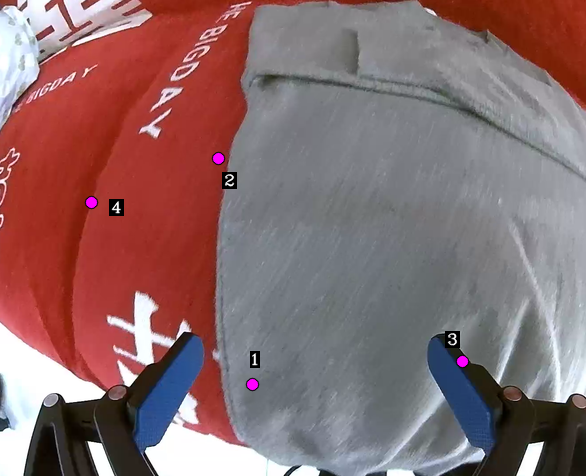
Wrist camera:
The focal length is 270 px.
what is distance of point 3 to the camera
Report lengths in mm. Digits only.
77
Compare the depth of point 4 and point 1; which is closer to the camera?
point 1
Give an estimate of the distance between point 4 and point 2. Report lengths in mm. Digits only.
158
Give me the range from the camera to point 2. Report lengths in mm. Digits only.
200
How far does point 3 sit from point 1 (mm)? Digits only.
132
